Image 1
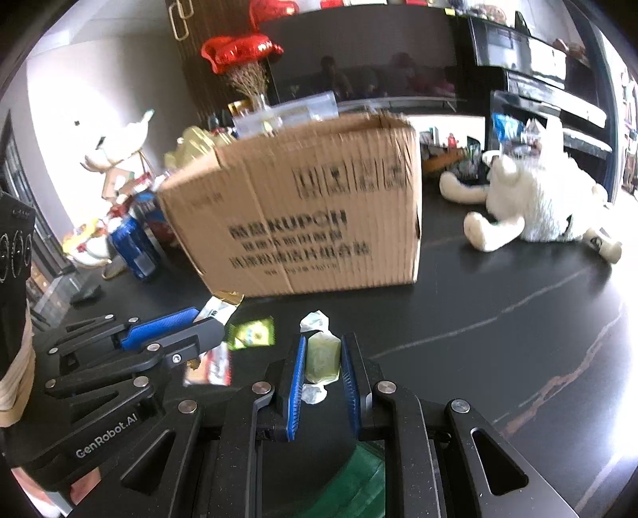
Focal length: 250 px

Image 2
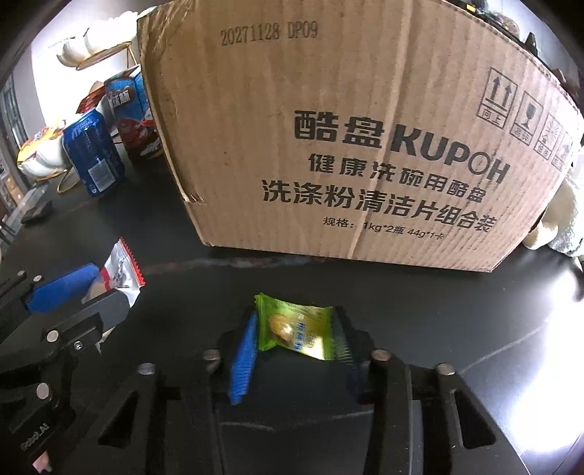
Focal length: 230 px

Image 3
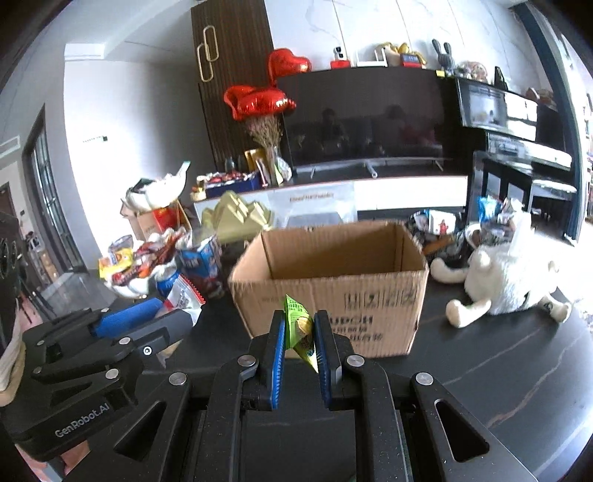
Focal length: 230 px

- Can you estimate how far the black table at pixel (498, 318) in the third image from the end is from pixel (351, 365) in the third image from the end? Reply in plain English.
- As the crow flies, pixel (351, 365) in the third image from the end to the black table at pixel (498, 318) in the third image from the end is 18.5 centimetres.
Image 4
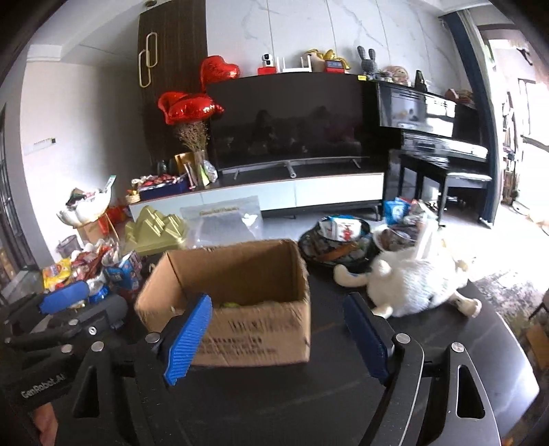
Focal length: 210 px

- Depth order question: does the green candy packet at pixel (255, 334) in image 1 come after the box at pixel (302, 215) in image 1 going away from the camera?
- Yes.
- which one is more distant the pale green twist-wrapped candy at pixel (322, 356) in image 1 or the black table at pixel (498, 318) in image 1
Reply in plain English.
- Measured from the camera, the farther of the pale green twist-wrapped candy at pixel (322, 356) in image 1 and the black table at pixel (498, 318) in image 1 is the black table.
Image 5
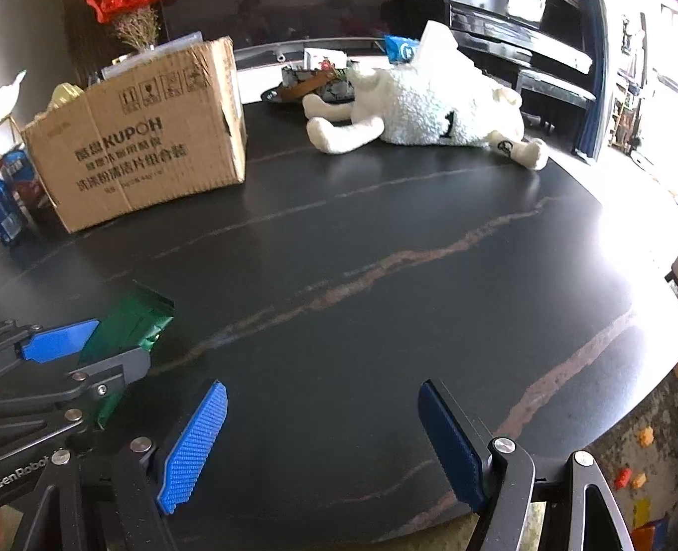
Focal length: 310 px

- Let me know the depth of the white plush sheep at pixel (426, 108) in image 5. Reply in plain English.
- Relative to the camera, the white plush sheep at pixel (426, 108) in image 5 sits at a depth of 31.3 centimetres.
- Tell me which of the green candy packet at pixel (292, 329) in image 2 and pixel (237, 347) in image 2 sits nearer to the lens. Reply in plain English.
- Looking at the green candy packet at pixel (292, 329) in image 2 and pixel (237, 347) in image 2, the camera sits closer to pixel (237, 347) in image 2.
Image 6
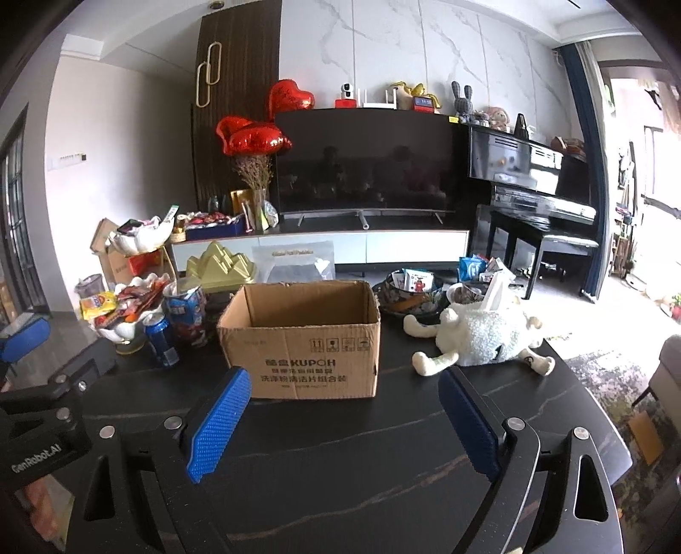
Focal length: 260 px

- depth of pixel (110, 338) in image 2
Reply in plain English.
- Relative to the camera, pixel (110, 338) in image 2 sits at a depth of 11.1 centimetres.
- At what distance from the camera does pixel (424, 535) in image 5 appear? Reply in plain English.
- The camera depth at pixel (424, 535) in image 5 is 10.2 centimetres.
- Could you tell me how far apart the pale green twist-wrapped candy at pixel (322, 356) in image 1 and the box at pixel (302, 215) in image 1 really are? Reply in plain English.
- The direct distance between the pale green twist-wrapped candy at pixel (322, 356) in image 1 and the box at pixel (302, 215) in image 1 works out to 11.6 centimetres.
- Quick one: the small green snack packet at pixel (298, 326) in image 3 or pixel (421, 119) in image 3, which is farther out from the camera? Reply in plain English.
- Between the small green snack packet at pixel (298, 326) in image 3 and pixel (421, 119) in image 3, the one that lies farther from the camera is pixel (421, 119) in image 3.
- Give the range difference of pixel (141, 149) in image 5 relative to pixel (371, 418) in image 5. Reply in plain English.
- Compared with pixel (371, 418) in image 5, pixel (141, 149) in image 5 is farther from the lens by 8.5 centimetres.
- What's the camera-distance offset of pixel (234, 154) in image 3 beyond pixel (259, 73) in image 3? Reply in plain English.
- Taking pixel (259, 73) in image 3 as the reference, pixel (234, 154) in image 3 is farther away by 37.8 centimetres.
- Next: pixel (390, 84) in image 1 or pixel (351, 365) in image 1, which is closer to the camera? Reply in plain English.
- Comparing how far pixel (390, 84) in image 1 and pixel (351, 365) in image 1 are from the camera, the nearer is pixel (351, 365) in image 1.
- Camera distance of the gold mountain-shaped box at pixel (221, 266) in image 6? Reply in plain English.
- The gold mountain-shaped box at pixel (221, 266) in image 6 appears at a camera distance of 58.8 centimetres.
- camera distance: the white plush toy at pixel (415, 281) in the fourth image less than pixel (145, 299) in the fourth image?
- No.
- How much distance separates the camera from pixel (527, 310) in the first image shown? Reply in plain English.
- The camera is separated from pixel (527, 310) in the first image shown by 18.4 centimetres.
